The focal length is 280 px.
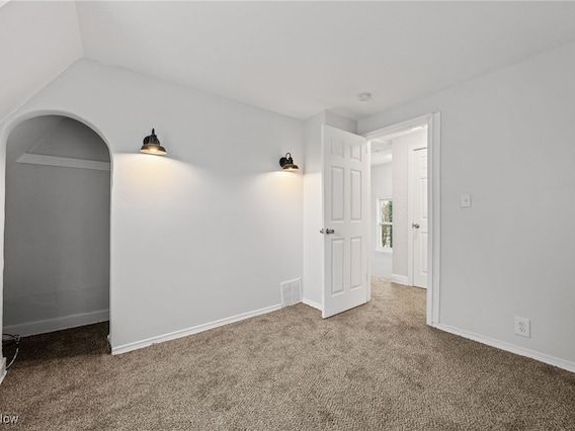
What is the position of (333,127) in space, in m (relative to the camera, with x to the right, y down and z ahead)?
(0.52, -0.98, 3.09)

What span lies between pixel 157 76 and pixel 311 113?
1.69m

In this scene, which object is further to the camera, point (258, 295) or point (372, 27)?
point (258, 295)

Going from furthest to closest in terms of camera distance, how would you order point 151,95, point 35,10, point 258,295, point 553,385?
point 258,295 > point 151,95 > point 553,385 > point 35,10

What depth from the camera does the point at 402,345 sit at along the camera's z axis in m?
2.33

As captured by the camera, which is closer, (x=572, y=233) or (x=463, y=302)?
(x=572, y=233)

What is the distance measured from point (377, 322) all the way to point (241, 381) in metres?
1.57

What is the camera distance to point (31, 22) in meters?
1.49

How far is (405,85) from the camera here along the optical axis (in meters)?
2.60

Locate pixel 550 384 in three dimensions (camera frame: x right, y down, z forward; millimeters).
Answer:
(1715, 1108, 1804)

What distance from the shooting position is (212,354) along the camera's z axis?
220cm

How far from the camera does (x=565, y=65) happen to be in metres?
2.02

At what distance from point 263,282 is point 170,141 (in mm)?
1756

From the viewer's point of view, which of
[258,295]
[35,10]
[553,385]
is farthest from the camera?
[258,295]

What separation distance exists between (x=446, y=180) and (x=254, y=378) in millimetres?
2391

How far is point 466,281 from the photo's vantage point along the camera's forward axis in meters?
2.52

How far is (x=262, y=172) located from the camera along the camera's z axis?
10.2 ft

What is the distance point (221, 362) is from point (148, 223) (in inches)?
50.9

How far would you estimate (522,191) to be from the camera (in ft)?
7.24

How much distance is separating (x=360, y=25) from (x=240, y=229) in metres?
2.05

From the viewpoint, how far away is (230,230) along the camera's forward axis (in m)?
2.86

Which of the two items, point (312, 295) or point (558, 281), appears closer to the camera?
point (558, 281)

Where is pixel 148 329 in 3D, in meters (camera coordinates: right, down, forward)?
(-1.20, 0.98, 2.36)
